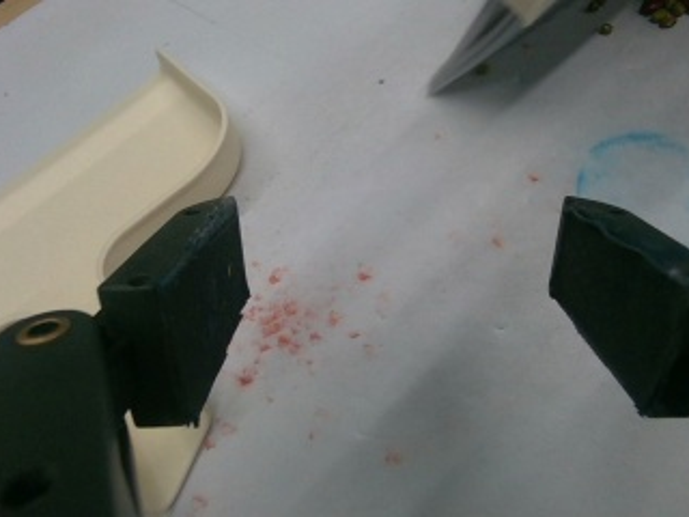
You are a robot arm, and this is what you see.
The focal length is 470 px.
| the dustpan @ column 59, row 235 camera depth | 21 cm |
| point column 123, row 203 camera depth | 21 cm |
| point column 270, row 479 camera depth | 13 cm |
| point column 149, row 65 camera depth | 26 cm |
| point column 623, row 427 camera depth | 12 cm |
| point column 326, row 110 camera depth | 21 cm |
